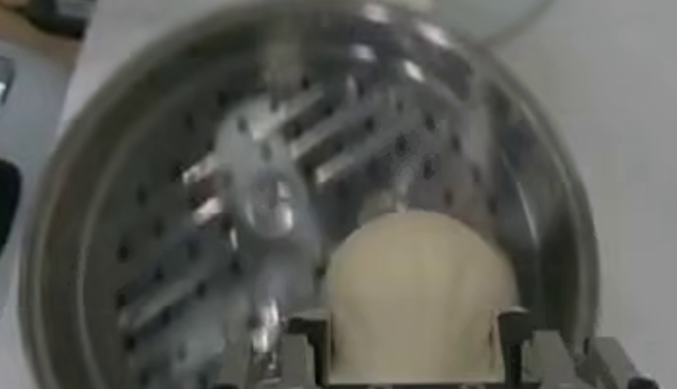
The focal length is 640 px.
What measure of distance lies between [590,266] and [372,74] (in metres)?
0.168

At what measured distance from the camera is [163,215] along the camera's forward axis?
0.386 m

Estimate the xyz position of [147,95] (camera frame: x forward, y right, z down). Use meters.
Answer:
(0.365, -0.107, -0.056)

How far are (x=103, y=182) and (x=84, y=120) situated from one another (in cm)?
3.9

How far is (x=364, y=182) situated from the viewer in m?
0.392

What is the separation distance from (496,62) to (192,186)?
194 mm

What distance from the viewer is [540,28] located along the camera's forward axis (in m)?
0.587

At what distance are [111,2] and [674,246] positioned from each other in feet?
1.815

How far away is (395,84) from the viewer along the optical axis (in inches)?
15.16

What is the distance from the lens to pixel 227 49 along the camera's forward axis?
369 millimetres

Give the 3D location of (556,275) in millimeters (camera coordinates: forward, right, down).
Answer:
(356, 124, 46)

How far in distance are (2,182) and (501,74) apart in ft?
2.935

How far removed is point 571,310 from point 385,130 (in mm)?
150

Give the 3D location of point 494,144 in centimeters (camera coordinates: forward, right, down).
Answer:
(37.9, 9.4, -3.0)

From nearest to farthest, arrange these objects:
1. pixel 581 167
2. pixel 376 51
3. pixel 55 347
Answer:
1. pixel 55 347
2. pixel 376 51
3. pixel 581 167

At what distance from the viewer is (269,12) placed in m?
0.359

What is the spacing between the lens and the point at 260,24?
0.363 meters

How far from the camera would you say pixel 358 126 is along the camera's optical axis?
390mm

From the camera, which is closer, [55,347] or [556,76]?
[55,347]

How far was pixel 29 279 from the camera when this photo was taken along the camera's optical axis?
331 millimetres

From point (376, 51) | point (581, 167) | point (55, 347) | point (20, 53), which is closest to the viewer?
point (55, 347)

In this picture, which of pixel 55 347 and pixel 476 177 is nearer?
pixel 55 347
